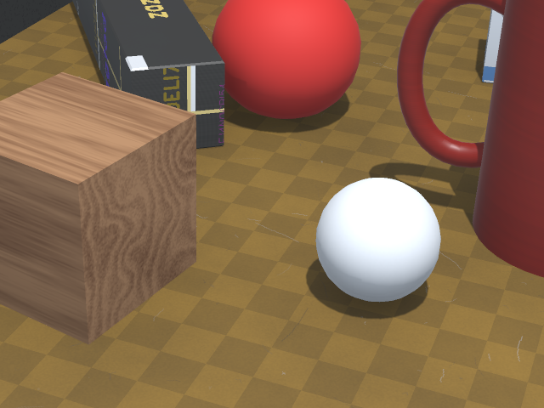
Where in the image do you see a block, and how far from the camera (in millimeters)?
(93,202), 321 millimeters

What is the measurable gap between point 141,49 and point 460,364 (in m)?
0.202

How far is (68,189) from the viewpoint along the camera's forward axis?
0.315 m

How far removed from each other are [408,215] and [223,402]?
0.282ft

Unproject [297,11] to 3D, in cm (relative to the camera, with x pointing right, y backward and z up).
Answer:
(1.1, -45.4, 8.3)

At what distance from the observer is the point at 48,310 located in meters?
0.346

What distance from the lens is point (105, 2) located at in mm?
502

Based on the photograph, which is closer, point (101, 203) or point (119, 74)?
point (101, 203)

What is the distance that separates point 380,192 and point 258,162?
0.114 meters

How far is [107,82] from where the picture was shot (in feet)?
1.676

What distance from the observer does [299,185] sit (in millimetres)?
438

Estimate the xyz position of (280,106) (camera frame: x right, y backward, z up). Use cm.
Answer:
(0.4, -46.8, 4.3)

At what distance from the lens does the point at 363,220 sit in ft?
1.127

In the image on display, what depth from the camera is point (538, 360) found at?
34.3 centimetres

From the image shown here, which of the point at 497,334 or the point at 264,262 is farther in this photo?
the point at 264,262

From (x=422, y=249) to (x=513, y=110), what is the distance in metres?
0.064

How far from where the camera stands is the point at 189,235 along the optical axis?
0.376 metres

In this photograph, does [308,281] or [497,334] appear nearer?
[497,334]
